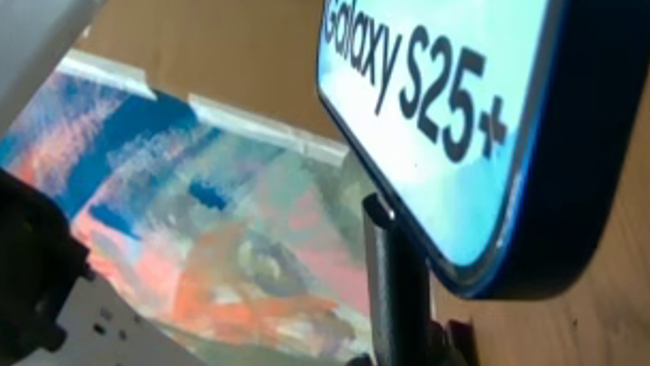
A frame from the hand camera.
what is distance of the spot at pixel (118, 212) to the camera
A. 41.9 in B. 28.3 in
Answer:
A.
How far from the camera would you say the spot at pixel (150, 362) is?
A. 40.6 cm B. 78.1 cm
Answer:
A.
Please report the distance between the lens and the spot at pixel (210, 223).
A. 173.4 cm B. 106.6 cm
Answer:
B.
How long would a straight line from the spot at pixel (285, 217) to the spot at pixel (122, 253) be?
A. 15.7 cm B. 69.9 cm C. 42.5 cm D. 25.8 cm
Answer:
D.
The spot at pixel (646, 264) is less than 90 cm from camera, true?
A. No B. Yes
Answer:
B.
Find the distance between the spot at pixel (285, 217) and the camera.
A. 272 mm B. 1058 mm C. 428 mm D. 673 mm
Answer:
B.
